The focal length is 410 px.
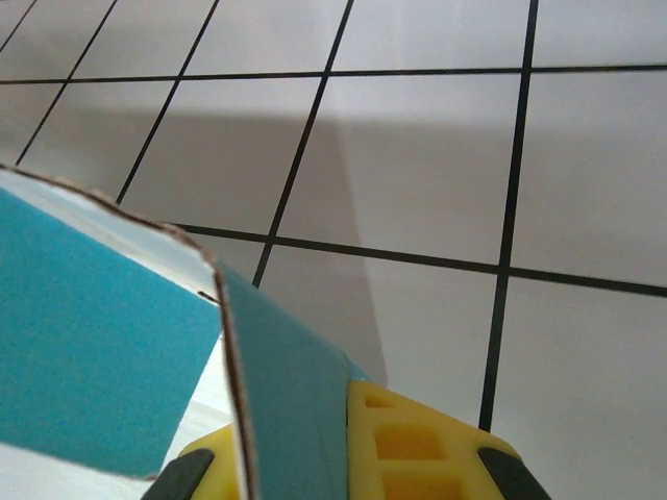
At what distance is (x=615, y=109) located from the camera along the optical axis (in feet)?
0.553

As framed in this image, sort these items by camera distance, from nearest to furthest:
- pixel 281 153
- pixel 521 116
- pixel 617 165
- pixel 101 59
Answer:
pixel 617 165 → pixel 521 116 → pixel 281 153 → pixel 101 59

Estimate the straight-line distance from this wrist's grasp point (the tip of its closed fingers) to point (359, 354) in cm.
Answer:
6.4

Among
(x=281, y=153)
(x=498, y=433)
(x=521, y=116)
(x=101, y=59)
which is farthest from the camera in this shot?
(x=101, y=59)

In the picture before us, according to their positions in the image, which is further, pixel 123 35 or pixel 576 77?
pixel 123 35

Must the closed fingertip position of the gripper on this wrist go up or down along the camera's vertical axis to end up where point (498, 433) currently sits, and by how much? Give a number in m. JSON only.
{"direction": "down", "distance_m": 0.024}

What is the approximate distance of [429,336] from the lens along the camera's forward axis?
152mm

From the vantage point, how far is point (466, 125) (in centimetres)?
18.5

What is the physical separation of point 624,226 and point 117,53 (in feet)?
1.054

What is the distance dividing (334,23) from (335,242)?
0.463ft

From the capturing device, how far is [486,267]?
157mm

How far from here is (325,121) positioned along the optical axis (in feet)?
0.684

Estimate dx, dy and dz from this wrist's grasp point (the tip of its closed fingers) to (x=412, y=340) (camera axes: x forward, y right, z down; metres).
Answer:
(0.061, 0.027, -0.002)

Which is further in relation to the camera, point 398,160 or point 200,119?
point 200,119

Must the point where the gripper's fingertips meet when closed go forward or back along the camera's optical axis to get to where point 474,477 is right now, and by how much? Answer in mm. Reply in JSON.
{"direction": "back", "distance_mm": 38}

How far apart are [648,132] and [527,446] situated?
0.425ft

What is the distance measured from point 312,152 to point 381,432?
0.157 m

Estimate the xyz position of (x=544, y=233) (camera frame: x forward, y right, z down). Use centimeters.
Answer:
(15.6, 8.1, -0.8)

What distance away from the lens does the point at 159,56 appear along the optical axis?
0.271 m

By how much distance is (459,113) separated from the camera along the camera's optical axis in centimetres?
18.9

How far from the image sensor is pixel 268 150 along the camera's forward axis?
0.211 m

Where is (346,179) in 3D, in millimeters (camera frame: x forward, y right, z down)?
(191, 6, -35)

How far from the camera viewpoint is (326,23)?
239mm

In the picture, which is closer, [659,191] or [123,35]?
[659,191]

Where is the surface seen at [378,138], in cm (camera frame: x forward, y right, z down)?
(19.5, 2.2, -5.5)

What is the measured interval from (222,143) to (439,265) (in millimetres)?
135

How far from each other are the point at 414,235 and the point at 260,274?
2.72 inches
